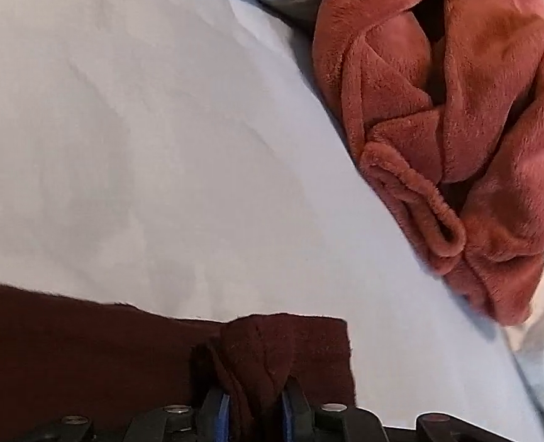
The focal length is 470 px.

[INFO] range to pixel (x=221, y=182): 24.2cm
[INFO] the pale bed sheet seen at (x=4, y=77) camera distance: 17.1cm
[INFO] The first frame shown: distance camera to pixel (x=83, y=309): 13.1cm
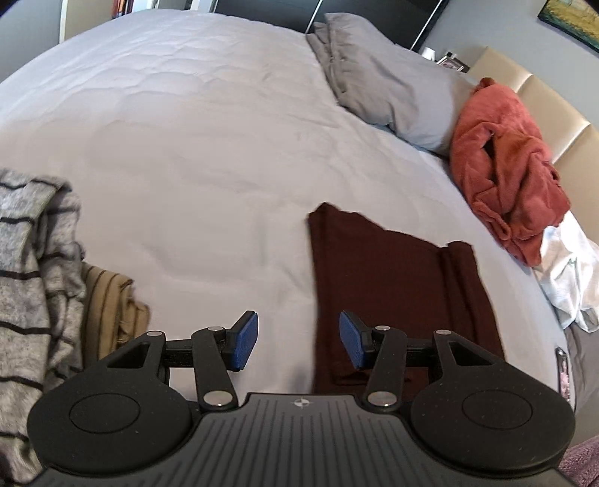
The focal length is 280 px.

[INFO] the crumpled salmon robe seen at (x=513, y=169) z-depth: 47.6cm
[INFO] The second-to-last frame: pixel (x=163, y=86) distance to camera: 25.2cm
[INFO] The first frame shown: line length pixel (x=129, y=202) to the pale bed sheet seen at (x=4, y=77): 7.9cm
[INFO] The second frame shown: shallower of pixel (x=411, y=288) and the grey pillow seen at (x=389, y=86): pixel (x=411, y=288)
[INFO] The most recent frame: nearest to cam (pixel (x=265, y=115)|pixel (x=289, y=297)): pixel (x=289, y=297)
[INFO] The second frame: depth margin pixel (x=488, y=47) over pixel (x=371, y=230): 82.0cm
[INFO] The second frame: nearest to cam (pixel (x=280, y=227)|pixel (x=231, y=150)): pixel (x=280, y=227)
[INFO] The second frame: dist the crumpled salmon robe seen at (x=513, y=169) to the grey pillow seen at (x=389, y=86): 38.0cm
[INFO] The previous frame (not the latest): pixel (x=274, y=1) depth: 44.0cm
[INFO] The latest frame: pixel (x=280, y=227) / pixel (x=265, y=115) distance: 25.4cm
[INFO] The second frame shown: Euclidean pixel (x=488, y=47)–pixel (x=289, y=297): 203.1cm
